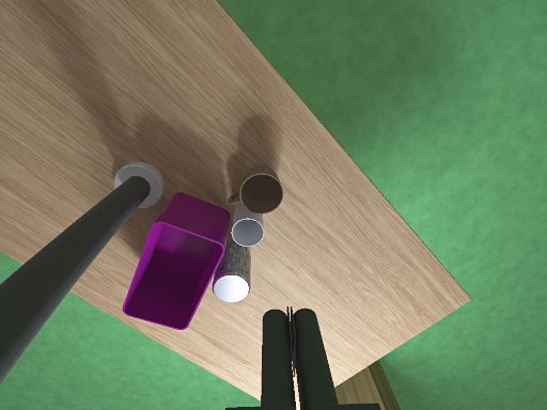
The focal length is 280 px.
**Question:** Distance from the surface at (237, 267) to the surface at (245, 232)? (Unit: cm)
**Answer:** 7.2

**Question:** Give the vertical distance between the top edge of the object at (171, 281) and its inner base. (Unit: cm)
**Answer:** 12.7

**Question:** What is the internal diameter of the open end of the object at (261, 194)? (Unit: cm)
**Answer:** 7.4

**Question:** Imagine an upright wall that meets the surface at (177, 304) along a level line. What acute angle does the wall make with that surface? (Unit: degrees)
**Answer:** 0

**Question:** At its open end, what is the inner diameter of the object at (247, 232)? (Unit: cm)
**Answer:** 5.7

